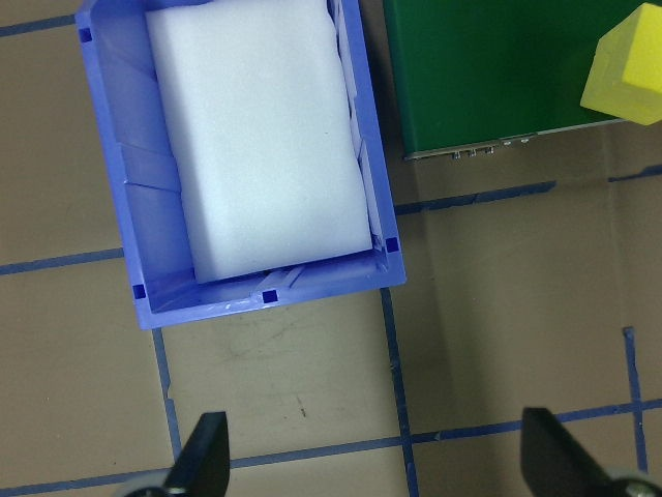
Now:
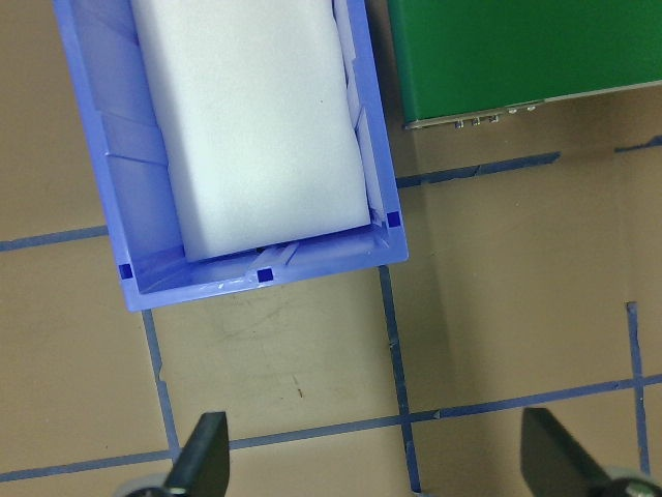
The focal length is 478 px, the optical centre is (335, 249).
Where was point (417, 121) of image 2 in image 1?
[415, 152]
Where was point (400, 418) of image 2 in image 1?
[402, 439]
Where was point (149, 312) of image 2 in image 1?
[159, 331]
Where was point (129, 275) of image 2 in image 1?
[142, 295]
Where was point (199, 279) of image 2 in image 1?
[207, 299]
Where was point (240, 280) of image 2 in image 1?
[246, 300]
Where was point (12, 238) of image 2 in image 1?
[33, 259]
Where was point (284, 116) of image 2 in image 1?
[291, 147]
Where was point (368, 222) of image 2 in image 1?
[370, 247]
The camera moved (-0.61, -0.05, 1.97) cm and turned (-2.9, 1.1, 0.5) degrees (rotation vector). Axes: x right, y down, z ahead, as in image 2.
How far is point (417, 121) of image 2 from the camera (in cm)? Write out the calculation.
In image 1: (415, 152)
Lens distortion: small
Corrected for the turn = (415, 152) rotated by (2.9, -1.1, -0.5) degrees = (406, 126)
Parallax in x = 406 − 417 = -11 px
Pixels from centre = 406 − 335 = 71 px
Depth = (focal length × move right − pixels from centre × move ahead) / parallax = (478 × (-0.61) − 71 × 1.97) / (-11) = (-291.58 − 139.87) / (-11) = -431.45 / (-11) = 39.2 cm
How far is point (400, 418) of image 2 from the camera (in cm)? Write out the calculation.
In image 1: (402, 439)
Lens distortion: small
Corrected for the turn = (402, 439) rotated by (2.9, -1.1, -0.5) degrees = (393, 411)
Parallax in x = 393 − 400 = -7 px, too small to triangulate
Depth ≈ 49.6 cm
